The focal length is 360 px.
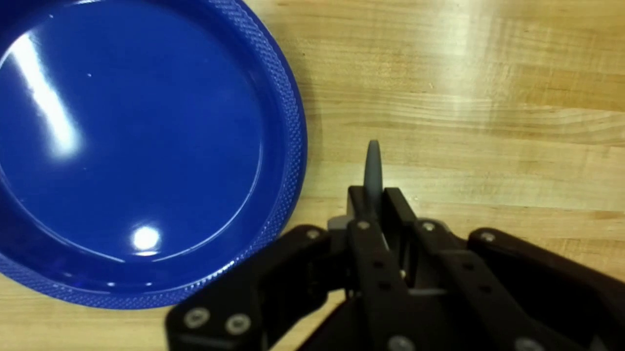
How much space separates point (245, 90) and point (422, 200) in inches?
5.96

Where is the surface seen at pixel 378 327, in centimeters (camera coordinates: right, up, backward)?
(1.3, -3.1, -7.3)

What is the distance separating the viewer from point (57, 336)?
268 millimetres

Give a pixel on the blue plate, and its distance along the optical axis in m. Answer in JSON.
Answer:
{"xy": [147, 122], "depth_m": 0.231}

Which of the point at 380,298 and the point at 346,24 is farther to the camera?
the point at 346,24

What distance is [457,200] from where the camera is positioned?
0.28 m

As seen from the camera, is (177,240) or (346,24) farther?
(177,240)

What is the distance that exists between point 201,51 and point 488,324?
210 millimetres

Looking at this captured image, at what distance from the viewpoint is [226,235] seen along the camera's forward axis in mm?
257

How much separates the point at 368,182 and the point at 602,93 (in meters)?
0.22

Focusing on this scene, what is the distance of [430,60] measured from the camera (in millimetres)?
239

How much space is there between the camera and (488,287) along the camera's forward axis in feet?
0.29

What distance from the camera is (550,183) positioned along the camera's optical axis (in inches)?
10.99

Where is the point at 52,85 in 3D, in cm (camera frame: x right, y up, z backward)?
(-15.8, 5.5, -21.8)

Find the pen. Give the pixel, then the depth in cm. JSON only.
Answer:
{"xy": [373, 167], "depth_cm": 16.9}

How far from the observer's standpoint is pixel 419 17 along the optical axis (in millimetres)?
230

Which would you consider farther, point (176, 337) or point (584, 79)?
point (584, 79)

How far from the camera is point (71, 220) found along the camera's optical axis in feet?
0.80
